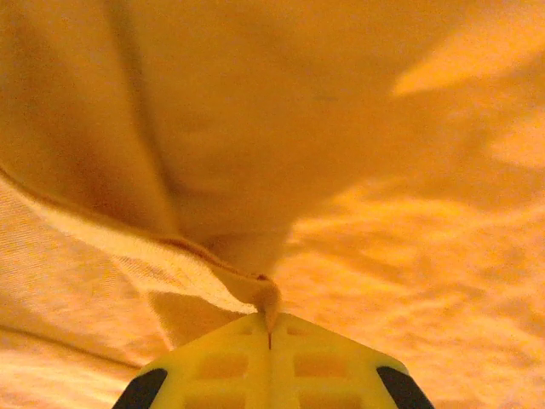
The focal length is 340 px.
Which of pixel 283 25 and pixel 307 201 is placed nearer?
pixel 283 25

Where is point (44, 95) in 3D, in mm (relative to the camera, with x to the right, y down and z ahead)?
(-54, -27, 81)

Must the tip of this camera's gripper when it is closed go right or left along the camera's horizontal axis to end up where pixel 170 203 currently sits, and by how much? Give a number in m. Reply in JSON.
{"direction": "left", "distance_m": 0.029}

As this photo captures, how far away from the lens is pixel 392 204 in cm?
11.0

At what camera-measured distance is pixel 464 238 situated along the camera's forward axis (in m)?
0.122

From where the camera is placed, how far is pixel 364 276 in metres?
0.124

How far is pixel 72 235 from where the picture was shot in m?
0.096

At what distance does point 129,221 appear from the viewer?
9.5cm

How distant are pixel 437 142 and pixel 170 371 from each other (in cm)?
9.5

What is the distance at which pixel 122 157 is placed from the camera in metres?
0.087

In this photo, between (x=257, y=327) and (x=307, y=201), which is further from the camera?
(x=307, y=201)

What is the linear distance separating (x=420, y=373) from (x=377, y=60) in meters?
0.146

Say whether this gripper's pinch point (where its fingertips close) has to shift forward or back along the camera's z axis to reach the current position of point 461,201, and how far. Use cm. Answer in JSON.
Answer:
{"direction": "forward", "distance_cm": 2.1}

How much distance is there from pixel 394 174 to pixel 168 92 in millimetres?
71

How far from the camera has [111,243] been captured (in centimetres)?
9.2

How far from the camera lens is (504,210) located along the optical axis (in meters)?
0.119

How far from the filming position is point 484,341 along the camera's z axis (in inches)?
6.11

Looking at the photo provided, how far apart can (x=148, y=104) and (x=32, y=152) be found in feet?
0.106

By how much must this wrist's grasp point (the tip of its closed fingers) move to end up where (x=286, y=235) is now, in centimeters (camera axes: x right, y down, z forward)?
(0.5, -2.5, 1.7)

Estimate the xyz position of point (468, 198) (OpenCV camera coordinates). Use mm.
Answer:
(69, -3, 114)

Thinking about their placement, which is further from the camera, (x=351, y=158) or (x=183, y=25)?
(x=351, y=158)

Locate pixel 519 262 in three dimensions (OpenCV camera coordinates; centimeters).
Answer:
(10.1, 2.3, 13.3)

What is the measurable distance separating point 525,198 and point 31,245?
0.535ft

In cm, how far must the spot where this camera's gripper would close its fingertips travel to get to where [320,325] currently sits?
4.7

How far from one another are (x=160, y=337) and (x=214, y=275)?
41 mm
